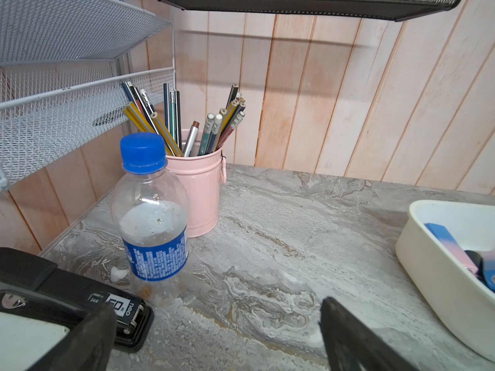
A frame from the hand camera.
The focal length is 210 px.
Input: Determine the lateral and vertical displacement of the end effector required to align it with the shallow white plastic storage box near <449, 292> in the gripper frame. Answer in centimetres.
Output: right 21.6 centimetres and down 8.0 centimetres
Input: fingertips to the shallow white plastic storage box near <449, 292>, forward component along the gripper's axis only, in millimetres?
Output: roughly 69 millimetres
